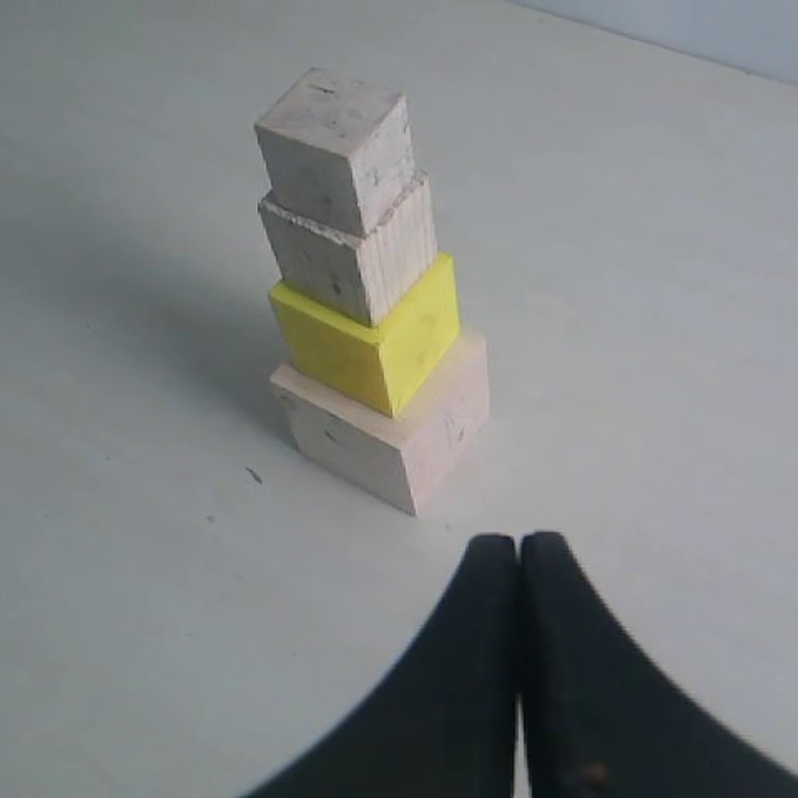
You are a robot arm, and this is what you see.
From this photo, how wide is the small cube at <334, 137>?
6.2 centimetres
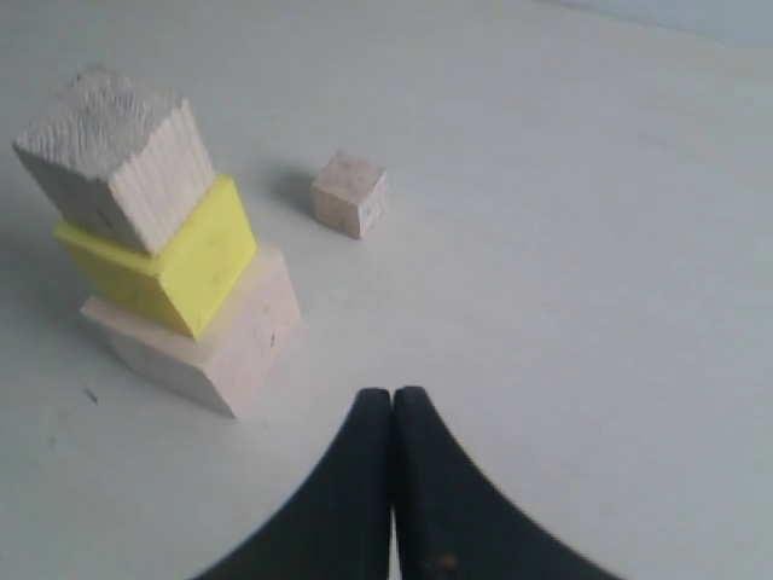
From this photo, how wide is the smallest cube at <350, 187>?
5.5 centimetres
